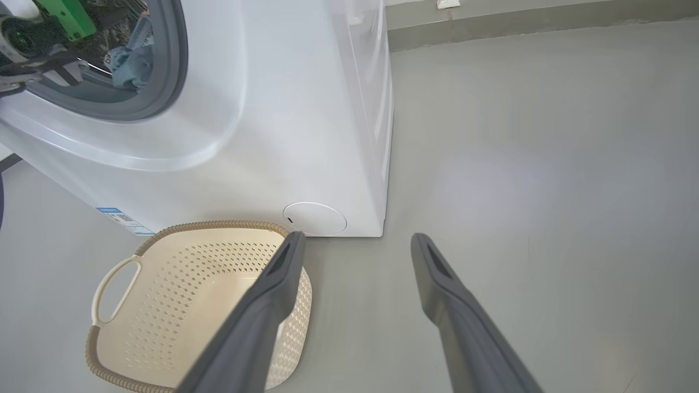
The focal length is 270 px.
1. is the camera less than 0.88 m away from the small blue label at <118, 215>
True or false?
True
2. The small blue label at <118, 215> is how far from pixel <500, 157>?
0.752 m
3. Figure out whether pixel <620, 334> or pixel <166, 339> is nearer the camera.
Pixel <620, 334>
4. Depth of pixel <382, 154> from the viewer?
0.437 m
